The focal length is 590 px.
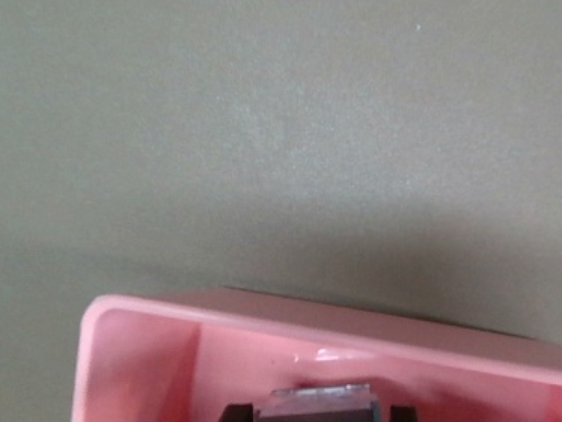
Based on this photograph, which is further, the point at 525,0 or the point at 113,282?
the point at 113,282

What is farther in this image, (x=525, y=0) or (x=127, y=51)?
(x=127, y=51)

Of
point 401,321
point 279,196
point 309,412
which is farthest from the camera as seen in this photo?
point 279,196

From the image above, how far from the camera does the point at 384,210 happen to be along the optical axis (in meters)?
0.202

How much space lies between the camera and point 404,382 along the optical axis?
0.201 m

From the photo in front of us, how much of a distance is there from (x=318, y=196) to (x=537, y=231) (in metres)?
0.077

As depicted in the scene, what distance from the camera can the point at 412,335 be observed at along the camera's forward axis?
0.158 meters

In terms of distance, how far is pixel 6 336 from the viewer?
0.230 metres

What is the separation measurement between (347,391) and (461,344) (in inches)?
1.67

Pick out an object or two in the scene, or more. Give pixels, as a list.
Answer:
- pink box (374, 394)

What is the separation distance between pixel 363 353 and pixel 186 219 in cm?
7.9

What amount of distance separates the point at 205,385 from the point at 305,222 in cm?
6.9

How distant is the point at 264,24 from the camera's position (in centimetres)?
20.8

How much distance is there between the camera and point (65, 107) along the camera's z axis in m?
0.223

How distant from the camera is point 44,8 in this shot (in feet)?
0.732

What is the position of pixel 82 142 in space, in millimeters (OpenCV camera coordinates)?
(-71, -24, 222)

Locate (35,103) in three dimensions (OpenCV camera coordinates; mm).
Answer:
(-88, -39, 225)

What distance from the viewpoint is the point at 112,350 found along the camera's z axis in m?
0.161
